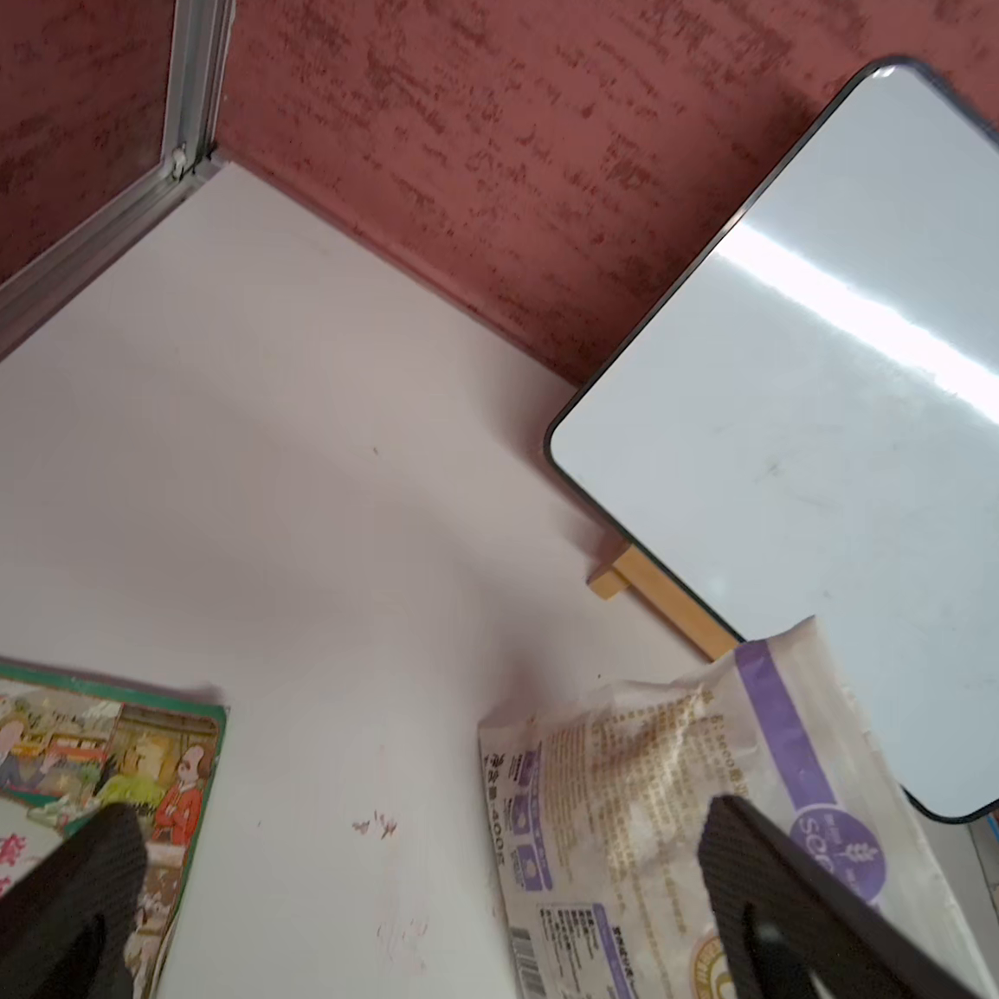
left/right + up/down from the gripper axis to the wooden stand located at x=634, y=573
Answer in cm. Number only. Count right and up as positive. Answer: (+15.5, -15.2)
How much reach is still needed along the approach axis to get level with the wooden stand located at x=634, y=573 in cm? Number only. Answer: 29.5
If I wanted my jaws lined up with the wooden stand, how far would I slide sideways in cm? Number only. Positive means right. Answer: +15.5
